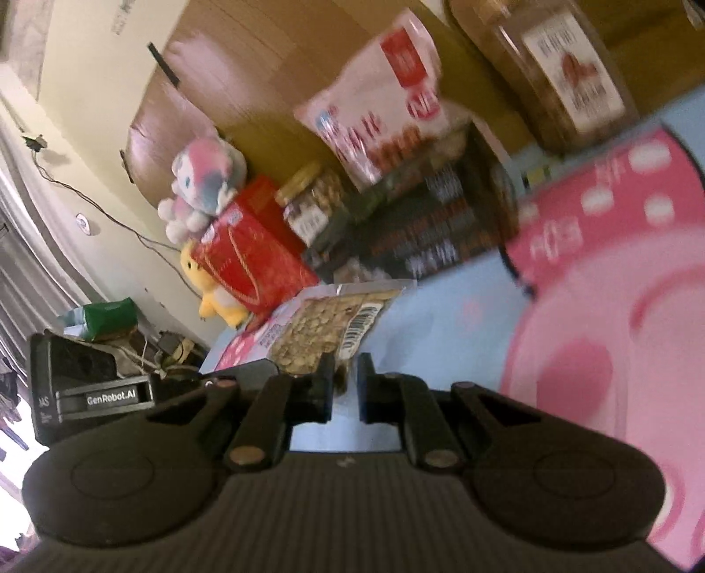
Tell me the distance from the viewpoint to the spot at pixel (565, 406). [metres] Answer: 0.117 metres
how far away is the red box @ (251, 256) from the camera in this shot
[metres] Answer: 0.529 metres
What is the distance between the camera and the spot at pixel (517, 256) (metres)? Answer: 0.214 metres
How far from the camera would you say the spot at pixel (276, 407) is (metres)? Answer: 0.075 metres
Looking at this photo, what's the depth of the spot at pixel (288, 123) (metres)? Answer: 0.484 metres
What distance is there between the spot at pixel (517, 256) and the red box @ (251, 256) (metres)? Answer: 0.420 metres
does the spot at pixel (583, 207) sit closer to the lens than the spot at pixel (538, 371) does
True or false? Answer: false
